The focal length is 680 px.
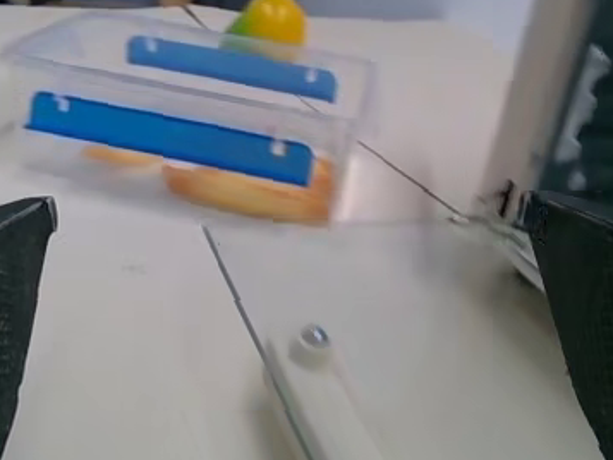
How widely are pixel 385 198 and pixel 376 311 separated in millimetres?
120

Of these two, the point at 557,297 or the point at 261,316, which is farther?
the point at 261,316

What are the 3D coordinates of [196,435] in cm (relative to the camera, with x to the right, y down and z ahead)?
(-3.6, 6.6, 22.3)

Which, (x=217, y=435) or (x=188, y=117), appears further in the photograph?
(x=188, y=117)

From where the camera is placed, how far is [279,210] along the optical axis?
14.11 inches

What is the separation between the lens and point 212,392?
9.47 inches

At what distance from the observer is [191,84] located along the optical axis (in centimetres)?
46.0

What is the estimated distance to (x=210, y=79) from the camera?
458 mm

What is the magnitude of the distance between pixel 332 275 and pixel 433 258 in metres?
0.058

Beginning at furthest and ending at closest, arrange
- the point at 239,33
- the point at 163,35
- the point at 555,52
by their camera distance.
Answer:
the point at 239,33, the point at 163,35, the point at 555,52

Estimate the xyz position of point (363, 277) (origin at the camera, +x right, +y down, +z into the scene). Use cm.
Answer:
(2.6, 2.2, 32.4)

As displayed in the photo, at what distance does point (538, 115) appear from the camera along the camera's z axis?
12.06 inches

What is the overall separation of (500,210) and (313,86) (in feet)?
0.569

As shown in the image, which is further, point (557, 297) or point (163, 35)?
point (163, 35)

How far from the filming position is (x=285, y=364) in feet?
0.766

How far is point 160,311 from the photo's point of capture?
278 mm

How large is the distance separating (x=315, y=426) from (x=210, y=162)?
16.1 cm

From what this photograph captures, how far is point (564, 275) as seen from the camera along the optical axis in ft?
0.310

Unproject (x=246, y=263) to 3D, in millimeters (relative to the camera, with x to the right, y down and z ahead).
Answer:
(-29, 15, 321)

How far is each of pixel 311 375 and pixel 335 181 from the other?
14.3cm

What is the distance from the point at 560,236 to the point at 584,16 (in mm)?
227

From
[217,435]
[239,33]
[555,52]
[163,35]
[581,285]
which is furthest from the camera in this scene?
[239,33]

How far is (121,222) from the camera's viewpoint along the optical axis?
33.7 centimetres
